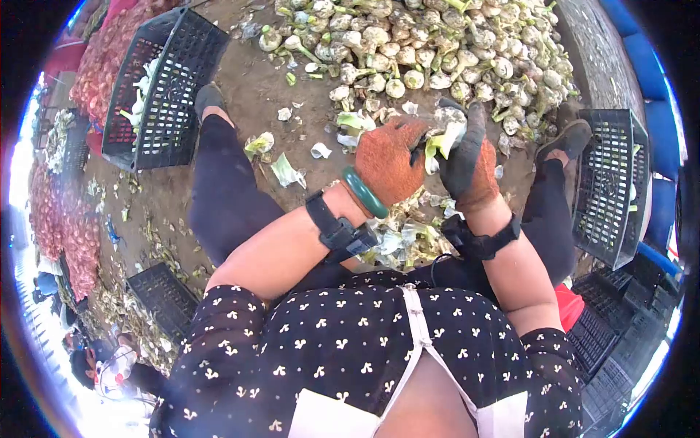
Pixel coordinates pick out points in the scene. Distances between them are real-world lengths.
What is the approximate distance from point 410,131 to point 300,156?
0.404 meters

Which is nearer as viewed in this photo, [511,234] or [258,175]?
[511,234]

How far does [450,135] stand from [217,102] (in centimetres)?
57.2

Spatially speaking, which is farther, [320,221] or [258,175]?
[258,175]

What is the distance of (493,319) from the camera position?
0.174 m

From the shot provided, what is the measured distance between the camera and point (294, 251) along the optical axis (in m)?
0.232

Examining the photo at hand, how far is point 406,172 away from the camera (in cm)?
21.1

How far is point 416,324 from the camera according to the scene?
0.573 ft

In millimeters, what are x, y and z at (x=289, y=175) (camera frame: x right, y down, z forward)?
(-158, -103, 547)

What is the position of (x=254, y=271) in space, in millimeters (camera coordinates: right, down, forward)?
(-107, 61, 226)

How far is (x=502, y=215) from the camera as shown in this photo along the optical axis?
216 mm

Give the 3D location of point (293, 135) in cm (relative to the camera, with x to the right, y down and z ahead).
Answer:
(-15.1, -20.8, 54.1)

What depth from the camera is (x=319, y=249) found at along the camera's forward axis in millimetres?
240

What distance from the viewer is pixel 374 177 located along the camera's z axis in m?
0.218

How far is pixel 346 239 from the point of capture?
0.247 metres

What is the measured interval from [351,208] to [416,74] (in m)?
0.430

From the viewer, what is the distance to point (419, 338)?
0.161 m

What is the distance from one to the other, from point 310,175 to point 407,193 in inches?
14.81

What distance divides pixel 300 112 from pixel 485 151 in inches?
18.34

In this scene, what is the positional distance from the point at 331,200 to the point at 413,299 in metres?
0.132
